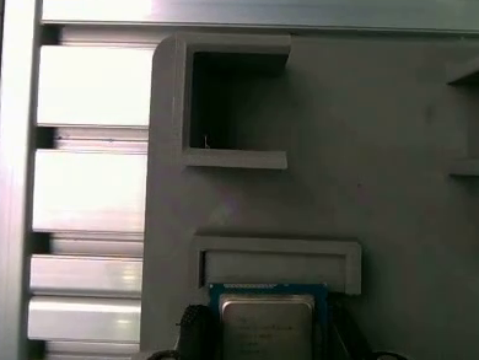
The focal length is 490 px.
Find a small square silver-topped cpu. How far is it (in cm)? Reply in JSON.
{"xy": [268, 328], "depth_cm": 14.5}
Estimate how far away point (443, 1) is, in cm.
18.7
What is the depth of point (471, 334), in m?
0.172
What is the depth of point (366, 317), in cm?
17.3
